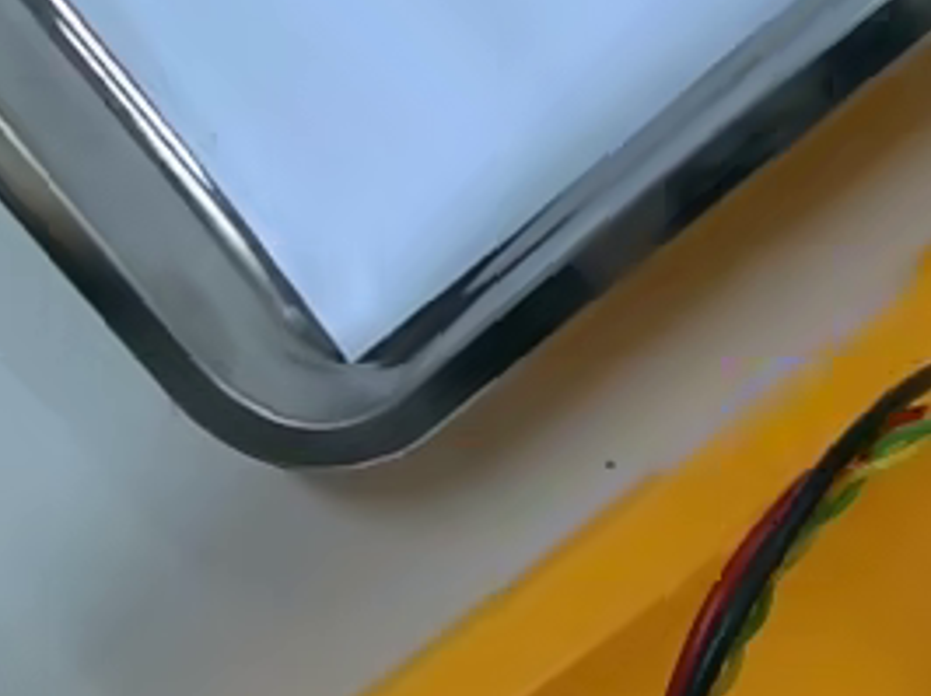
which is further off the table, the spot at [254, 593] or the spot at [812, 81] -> spot at [812, 81]
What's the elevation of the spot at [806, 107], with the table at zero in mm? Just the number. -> 32
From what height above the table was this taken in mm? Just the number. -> 281
